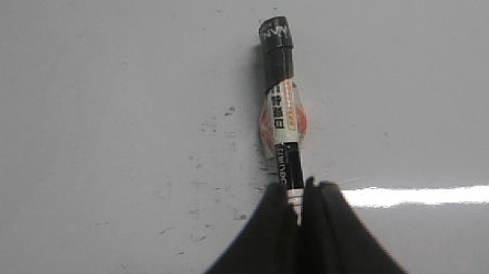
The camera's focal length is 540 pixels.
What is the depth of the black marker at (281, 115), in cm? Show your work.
Actual size ≈ 2.3 cm
Edge pixels: (264, 118), (301, 112)
Apparent size = sqrt((301 - 264)^2 + (118 - 112)^2) = 37 px
Distance = focal length * actual size / apparent size = 540 * 2.3 / 37 = 33.6 cm
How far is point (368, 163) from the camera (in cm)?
34.4
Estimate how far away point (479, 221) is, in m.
0.336
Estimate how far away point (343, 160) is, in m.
0.345
